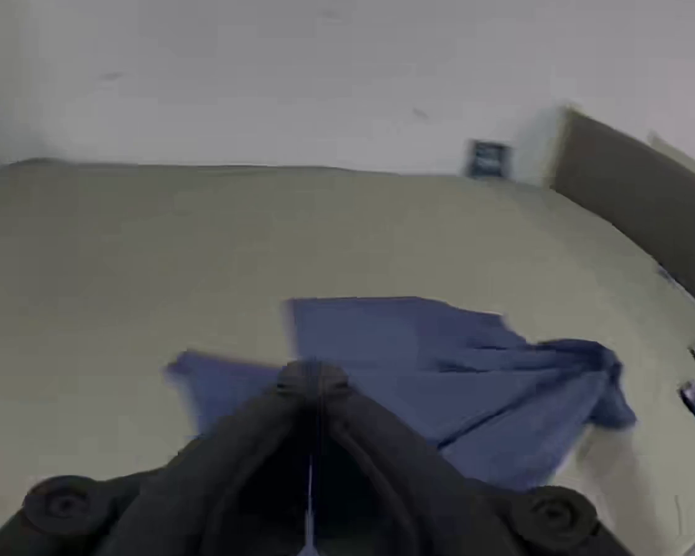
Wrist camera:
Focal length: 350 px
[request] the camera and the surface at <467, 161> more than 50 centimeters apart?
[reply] yes
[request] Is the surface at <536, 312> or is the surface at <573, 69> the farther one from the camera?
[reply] surface at <573, 69>
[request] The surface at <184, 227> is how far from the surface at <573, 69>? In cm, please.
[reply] 140.0
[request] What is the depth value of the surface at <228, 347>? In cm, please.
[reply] 45.7
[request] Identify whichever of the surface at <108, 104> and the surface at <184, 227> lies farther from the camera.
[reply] surface at <108, 104>
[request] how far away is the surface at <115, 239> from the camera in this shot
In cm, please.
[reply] 59.6
